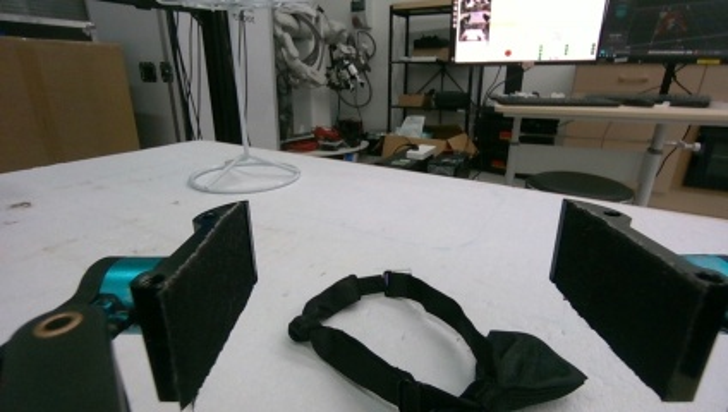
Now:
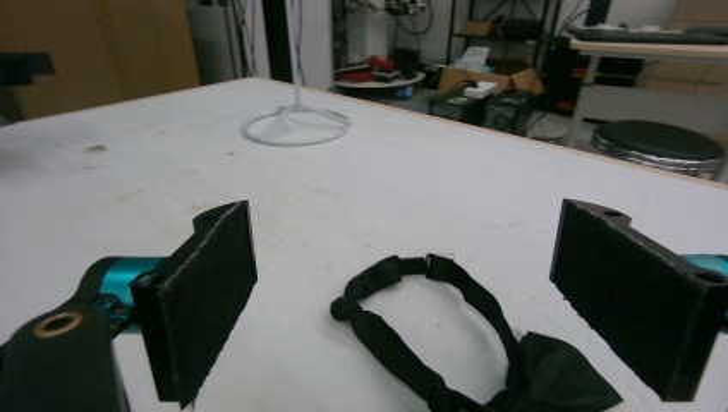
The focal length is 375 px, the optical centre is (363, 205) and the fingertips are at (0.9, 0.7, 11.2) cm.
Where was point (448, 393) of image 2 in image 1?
[419, 387]
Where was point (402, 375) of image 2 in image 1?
[369, 383]
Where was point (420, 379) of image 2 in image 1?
[389, 381]
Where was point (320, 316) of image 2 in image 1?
[277, 341]
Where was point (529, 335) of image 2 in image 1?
[492, 334]
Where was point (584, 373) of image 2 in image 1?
[548, 358]
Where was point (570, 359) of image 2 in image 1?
[534, 348]
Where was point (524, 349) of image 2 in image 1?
[490, 342]
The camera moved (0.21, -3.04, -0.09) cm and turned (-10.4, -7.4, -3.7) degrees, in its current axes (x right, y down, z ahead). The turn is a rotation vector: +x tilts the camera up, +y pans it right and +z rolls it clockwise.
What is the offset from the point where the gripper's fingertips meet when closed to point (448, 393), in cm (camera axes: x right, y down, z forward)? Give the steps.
Match in image 1: (419, 387)
Lens distortion: small
Without the rotation = (419, 387) rotated by (10.4, 7.4, 3.7) degrees = (455, 317)
Parallax in y = 317 - 393 = -76 px
Pixels from centre = 317 - 205 = 112 px
Depth = (focal length * move down - pixels from centre * move ahead) / parallax = (375 * (-3.04) - 112 * (-0.09)) / (-76) = (-1140 - (-10.08)) / (-76) = -1129.92 / (-76) = 14.9 cm
Right of the camera = (x - centre x) * depth / focal length = (448 - 363) * 14.9 / 375 = 3.4 cm
Down from the camera = (y - centre y) * depth / focal length = (393 - 205) * 14.9 / 375 = 7.5 cm
Offset = (right, down, depth) - fingertips = (3.4, 7.5, 14.9) - (0.9, 0.7, 11.2) = (2.5, 6.8, 3.7) cm
Would the fingertips close on that exact spot? no
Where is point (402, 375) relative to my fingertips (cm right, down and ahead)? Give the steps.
Match in image 1: (369, 383)
Lens distortion: small
Without the rotation = (369, 383) rotated by (10.4, 7.4, 3.7) degrees = (407, 308)
Parallax in y = 308 - 375 = -67 px
Pixels from centre = 308 - 205 = 103 px
Depth = (focal length * move down - pixels from centre * move ahead) / parallax = (375 * (-3.04) - 103 * (-0.09)) / (-67) = (-1140 - (-9.27)) / (-67) = -1130.73 / (-67) = 16.9 cm
Right of the camera = (x - centre x) * depth / focal length = (402 - 363) * 16.9 / 375 = 1.8 cm
Down from the camera = (y - centre y) * depth / focal length = (375 - 205) * 16.9 / 375 = 7.7 cm
Offset = (right, down, depth) - fingertips = (1.8, 7.7, 16.9) - (0.9, 0.7, 11.2) = (0.9, 7.0, 5.7) cm
Would the fingertips close on that exact spot? no
